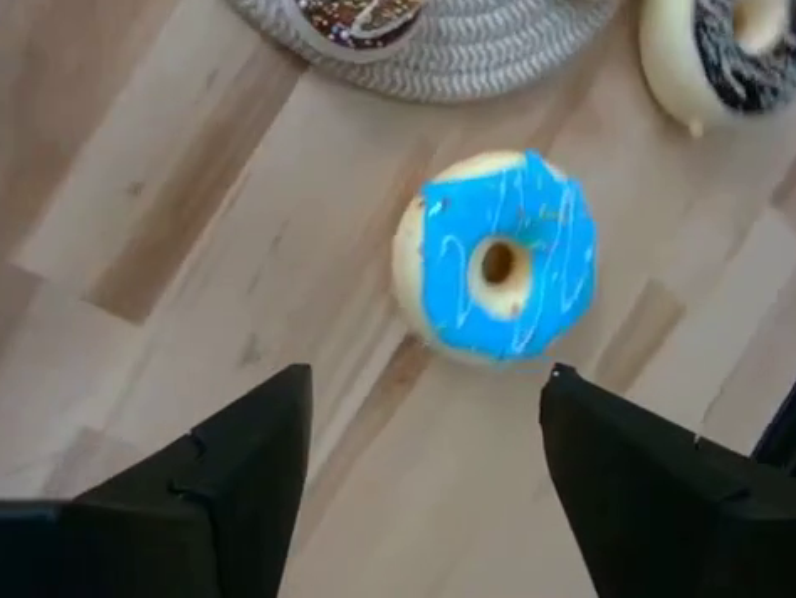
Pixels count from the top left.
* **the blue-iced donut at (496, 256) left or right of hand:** Right
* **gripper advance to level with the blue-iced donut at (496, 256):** 11.9 cm
